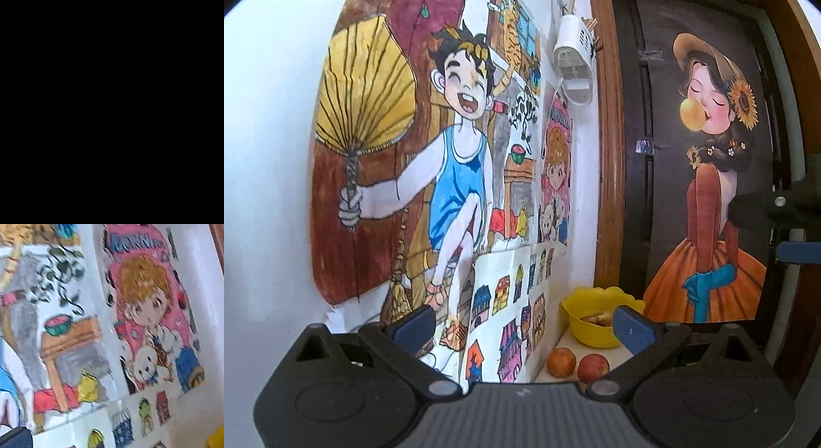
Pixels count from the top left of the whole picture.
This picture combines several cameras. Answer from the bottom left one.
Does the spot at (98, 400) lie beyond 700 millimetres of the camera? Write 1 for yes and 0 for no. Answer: 0
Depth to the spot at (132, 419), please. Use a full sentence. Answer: The z-distance from the camera to the spot at (132, 419) is 526 millimetres.
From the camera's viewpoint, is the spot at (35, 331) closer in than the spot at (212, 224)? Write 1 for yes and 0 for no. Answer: 1
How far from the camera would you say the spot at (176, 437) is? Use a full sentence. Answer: Relative to the camera, the spot at (176, 437) sits at a depth of 603 millimetres.
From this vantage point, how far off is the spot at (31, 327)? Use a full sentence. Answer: The image puts the spot at (31, 327) at a depth of 423 millimetres.
